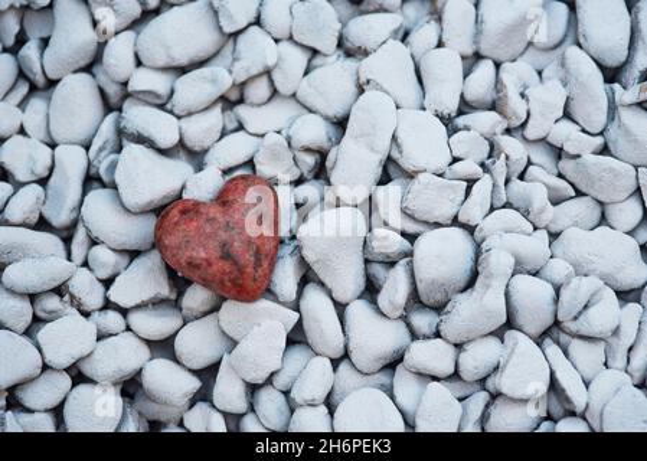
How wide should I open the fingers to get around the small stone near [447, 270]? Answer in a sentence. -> For the small stone near [447, 270], the width is 0.9 inches.
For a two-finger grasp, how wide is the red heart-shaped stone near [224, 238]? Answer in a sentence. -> The span of the red heart-shaped stone near [224, 238] from edge to edge is 1.6 inches.
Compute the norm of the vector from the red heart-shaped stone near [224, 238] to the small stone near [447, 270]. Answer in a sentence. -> A string stretched from the red heart-shaped stone near [224, 238] to the small stone near [447, 270] would measure 3.1 inches.
